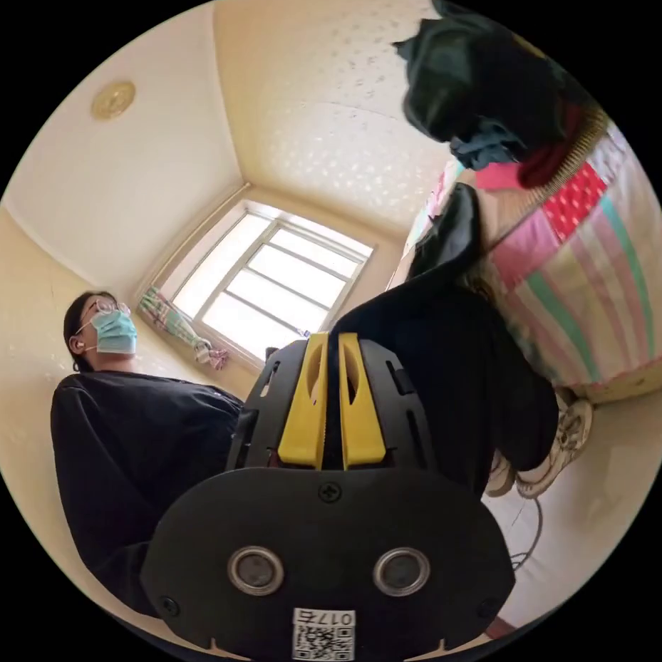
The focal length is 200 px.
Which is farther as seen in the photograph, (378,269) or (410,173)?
(378,269)

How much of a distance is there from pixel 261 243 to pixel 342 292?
129.9 centimetres

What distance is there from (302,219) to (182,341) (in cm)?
202.5

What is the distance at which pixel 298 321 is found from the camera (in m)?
2.108

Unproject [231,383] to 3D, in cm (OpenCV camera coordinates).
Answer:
(-94.4, 48.8, 171.9)

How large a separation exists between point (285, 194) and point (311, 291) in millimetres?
1539

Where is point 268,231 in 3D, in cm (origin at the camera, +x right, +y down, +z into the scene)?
(-85.0, -135.6, 246.4)

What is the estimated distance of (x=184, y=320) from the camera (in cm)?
176.3

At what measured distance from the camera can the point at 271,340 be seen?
2.039 metres

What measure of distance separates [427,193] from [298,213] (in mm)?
1575

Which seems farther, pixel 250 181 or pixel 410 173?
pixel 250 181

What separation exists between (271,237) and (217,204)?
1.012 meters

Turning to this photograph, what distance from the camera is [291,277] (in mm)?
2283

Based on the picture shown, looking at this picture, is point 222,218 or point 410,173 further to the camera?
point 222,218

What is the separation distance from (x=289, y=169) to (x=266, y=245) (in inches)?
40.82

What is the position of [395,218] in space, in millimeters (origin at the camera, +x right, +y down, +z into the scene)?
(713, -1254, 1964)

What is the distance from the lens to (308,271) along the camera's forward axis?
231.5cm

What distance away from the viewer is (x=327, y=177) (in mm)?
1894

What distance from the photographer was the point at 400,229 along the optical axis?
206.2 cm

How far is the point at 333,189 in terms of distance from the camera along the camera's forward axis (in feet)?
6.631

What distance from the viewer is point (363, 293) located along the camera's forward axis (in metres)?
2.010
